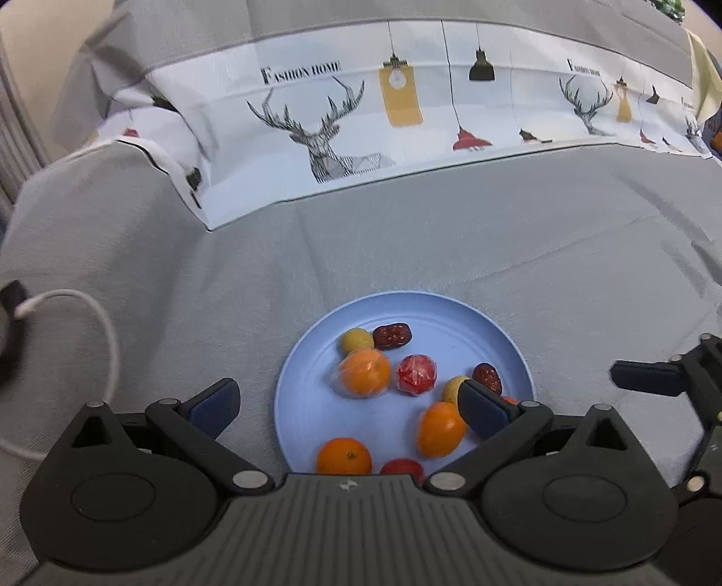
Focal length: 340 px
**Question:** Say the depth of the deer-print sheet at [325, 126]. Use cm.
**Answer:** Roughly 48.5 centimetres.

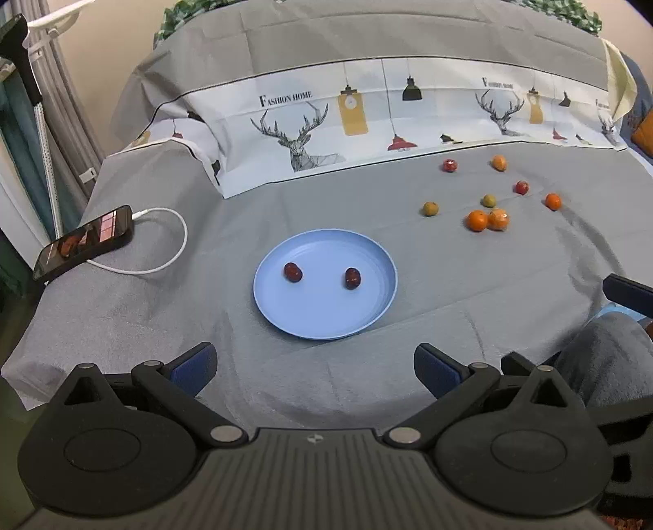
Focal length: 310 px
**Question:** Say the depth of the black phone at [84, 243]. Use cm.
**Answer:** Roughly 29.7 centimetres.

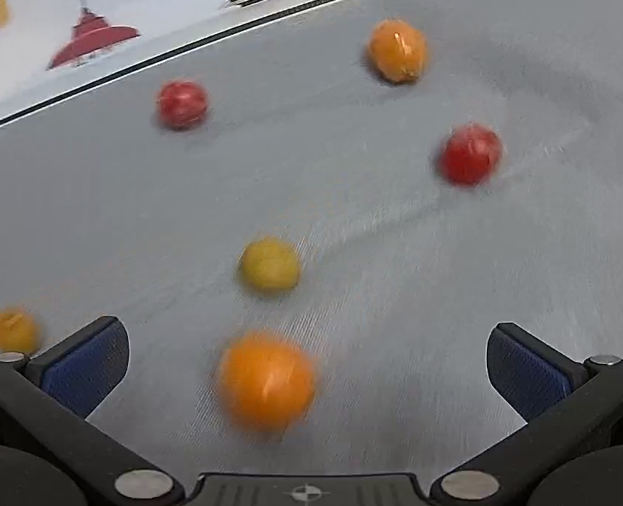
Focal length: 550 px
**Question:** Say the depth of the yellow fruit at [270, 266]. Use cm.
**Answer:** Roughly 24.4 centimetres.

